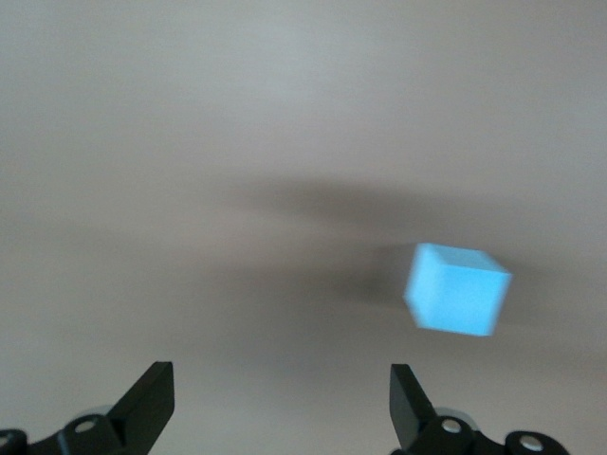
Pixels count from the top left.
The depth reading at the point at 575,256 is 355 millimetres.
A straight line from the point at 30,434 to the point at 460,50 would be 636 millimetres long.
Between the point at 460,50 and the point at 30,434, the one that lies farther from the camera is the point at 30,434.
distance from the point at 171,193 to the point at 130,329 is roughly 164 millimetres
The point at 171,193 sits 351 millimetres from the camera.
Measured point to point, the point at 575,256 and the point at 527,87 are 170 millimetres apart.
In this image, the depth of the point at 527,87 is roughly 310 millimetres.
